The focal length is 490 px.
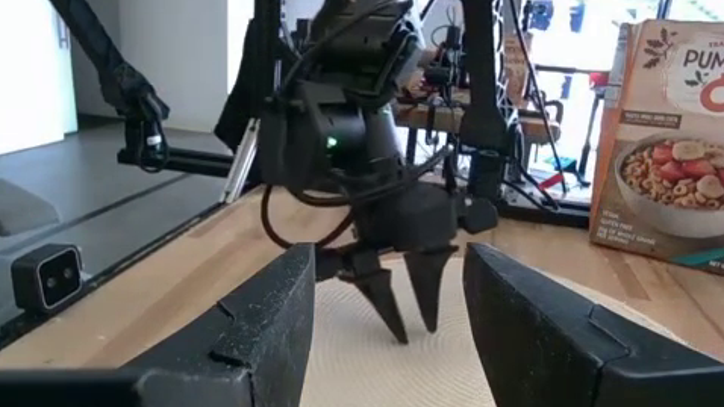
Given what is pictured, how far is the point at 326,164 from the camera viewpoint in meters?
0.346

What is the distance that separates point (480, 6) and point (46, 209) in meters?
0.720

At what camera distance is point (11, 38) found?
10.925ft

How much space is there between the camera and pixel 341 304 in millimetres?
473

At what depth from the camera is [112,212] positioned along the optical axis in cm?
260.5

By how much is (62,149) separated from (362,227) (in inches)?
160.95

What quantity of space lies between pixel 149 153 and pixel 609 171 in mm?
725

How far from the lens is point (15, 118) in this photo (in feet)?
11.293

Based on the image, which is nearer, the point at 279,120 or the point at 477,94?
the point at 279,120

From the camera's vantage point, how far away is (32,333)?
0.390 m

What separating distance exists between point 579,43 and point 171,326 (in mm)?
4164

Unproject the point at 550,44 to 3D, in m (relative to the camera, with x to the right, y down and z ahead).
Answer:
(1.500, -1.266, 3.903)

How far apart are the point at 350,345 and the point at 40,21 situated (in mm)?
4111

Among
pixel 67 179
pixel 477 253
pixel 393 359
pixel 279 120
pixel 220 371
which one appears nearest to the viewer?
pixel 220 371

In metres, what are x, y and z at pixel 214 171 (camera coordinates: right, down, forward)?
(-0.253, -0.055, 0.844)

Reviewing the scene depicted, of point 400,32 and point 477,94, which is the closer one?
point 400,32

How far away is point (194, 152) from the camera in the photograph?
0.865 meters

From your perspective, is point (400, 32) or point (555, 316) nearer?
point (555, 316)

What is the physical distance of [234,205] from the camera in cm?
71.3

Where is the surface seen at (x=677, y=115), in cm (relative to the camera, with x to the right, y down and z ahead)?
(38.4, -10.7, 59.9)

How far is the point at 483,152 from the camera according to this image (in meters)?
0.736

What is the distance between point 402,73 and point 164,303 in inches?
11.55

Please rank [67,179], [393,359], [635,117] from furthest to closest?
[67,179]
[635,117]
[393,359]
